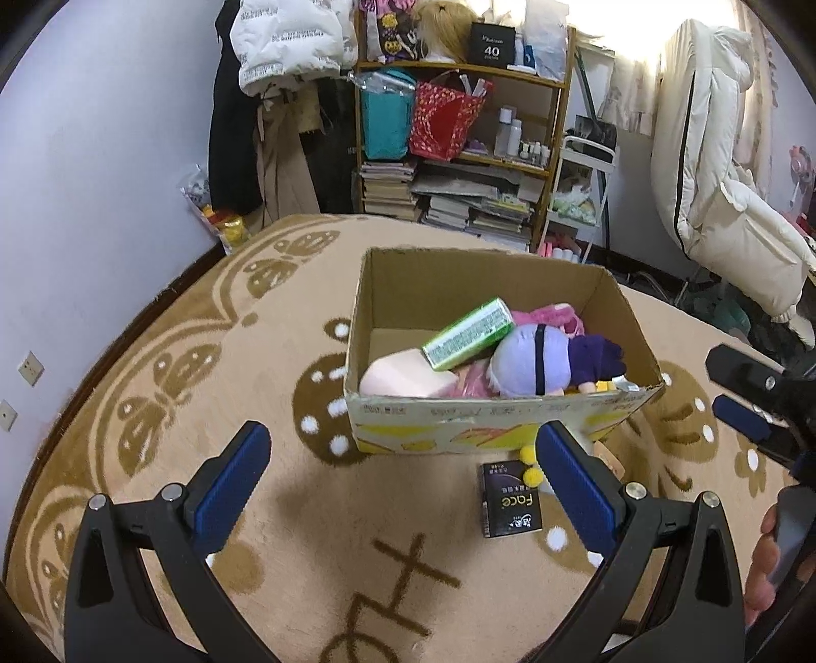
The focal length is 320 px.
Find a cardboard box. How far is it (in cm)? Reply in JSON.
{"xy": [489, 423], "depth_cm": 20.3}
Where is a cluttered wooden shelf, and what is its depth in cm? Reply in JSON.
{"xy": [459, 127], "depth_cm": 80.7}
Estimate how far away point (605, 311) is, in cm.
27.2
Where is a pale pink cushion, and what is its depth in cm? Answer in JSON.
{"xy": [402, 377], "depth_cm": 23.1}
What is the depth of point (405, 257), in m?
0.270
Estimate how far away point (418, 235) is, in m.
0.524
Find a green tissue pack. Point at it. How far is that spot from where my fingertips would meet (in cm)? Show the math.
Where the fingertips would meet: at (403, 414), depth ≈ 13.1 cm
Green tissue pack: at (467, 334), depth ≈ 24.3 cm
Ahead = object depth − fingertip depth = 24.3 − 13.1 = 11.2 cm
Right of the fingertips ≈ 5.0 cm
Down from the fingertips ≈ -3.3 cm
Total distance = √(ahead² + right² + down²) = √(11.2² + 5.0² + (-3.3)²) = 12.7 cm
